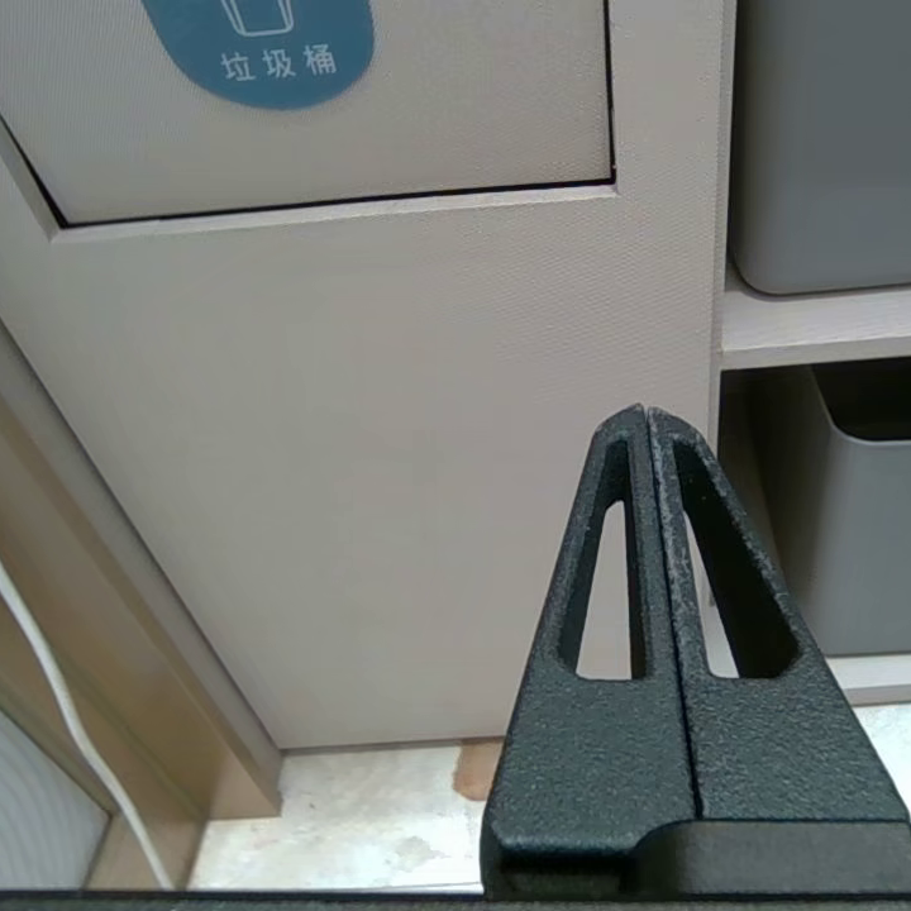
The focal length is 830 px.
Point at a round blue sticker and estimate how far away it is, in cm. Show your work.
Position in the image: (273, 52)
Opposite edges: (170, 55), (371, 55)
Apparent size = 371 − 170 = 201 px
Real size ≈ 9.2 cm
Depth = focal length × real size / apparent size = 830 × 9.2 / 201 = 38.0 cm
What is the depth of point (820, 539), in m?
0.70
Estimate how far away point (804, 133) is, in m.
0.47
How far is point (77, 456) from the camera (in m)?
0.52
